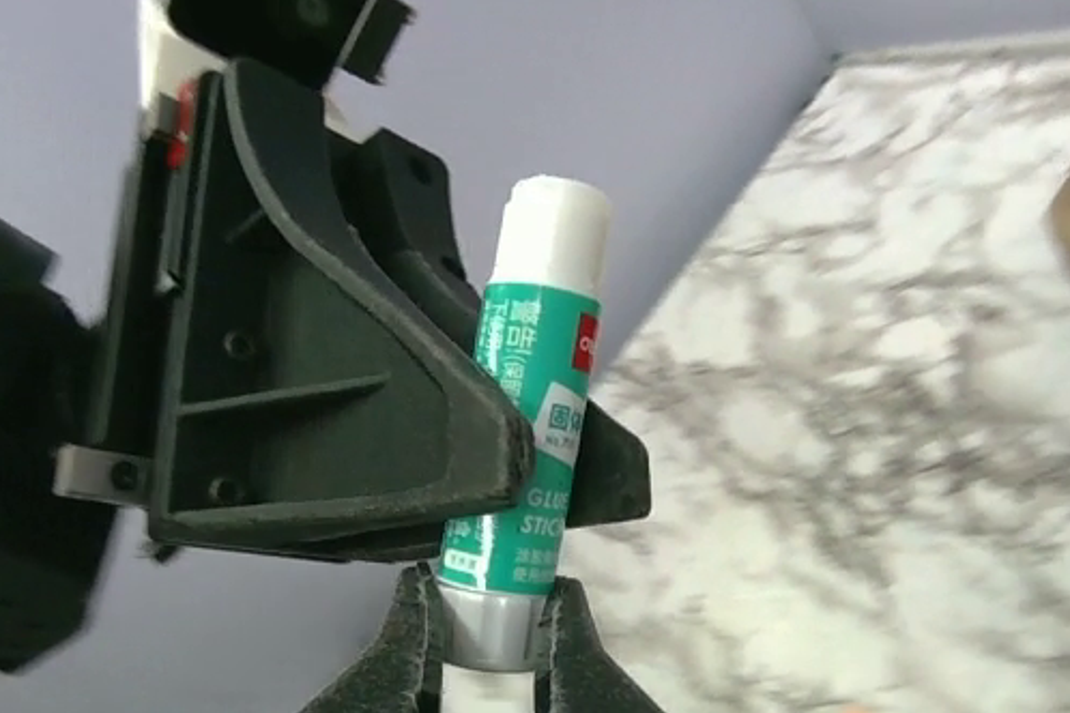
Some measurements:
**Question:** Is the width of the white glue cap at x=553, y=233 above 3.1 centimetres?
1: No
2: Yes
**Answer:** 1

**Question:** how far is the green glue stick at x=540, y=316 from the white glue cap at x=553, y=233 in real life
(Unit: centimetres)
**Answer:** 1.3 centimetres

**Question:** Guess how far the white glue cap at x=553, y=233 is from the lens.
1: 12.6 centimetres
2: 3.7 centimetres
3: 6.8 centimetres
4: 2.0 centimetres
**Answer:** 1

